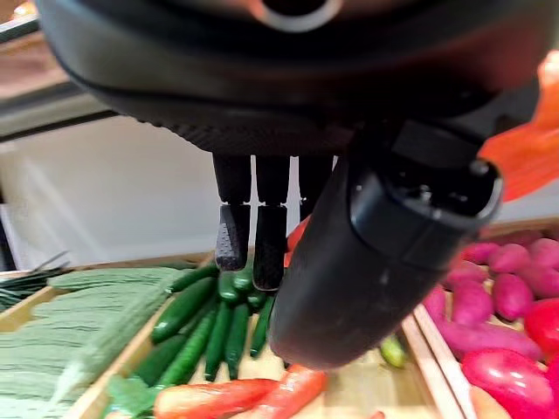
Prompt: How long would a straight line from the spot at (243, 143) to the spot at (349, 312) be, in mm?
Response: 58 mm

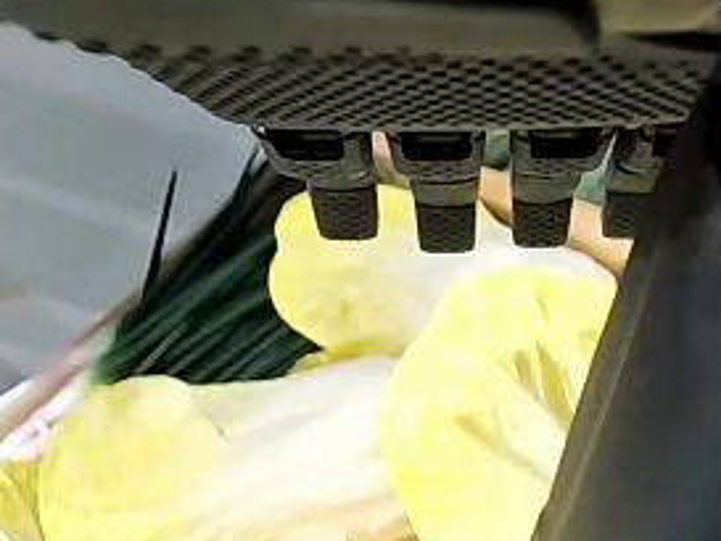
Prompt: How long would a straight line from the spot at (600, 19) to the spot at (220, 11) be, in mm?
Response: 29 mm

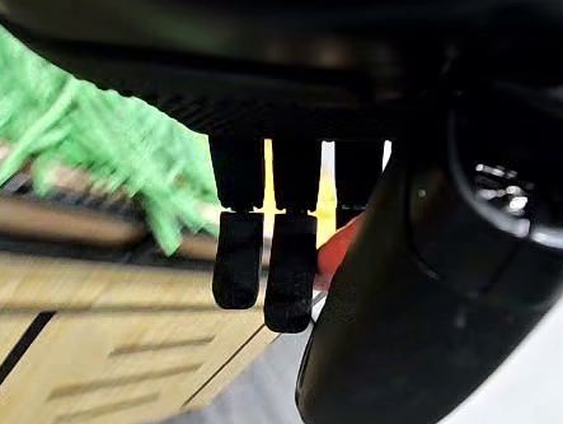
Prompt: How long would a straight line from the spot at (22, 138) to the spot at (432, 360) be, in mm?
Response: 296 mm

